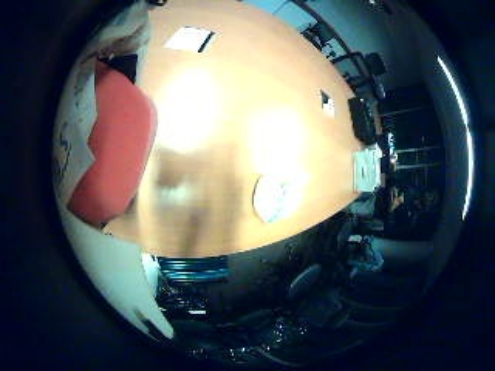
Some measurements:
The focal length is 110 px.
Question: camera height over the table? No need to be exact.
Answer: 12 in

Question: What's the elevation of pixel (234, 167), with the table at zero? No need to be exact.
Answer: 0 in

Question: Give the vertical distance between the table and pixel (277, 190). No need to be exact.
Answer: 4 in

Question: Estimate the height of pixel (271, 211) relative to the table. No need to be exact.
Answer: 4 in

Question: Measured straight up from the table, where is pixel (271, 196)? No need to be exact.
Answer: 3 in

